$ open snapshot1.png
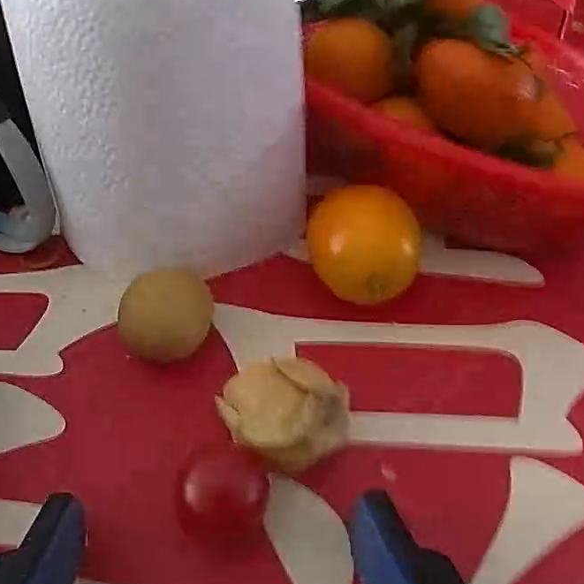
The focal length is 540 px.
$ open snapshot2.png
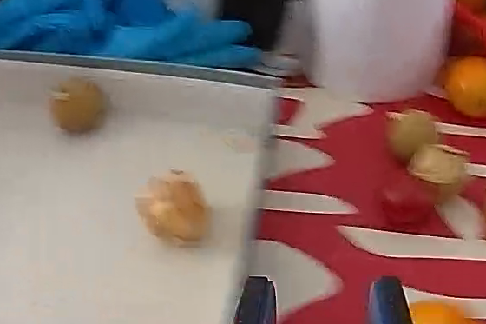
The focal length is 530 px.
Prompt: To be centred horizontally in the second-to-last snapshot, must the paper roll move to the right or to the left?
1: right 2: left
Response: 1

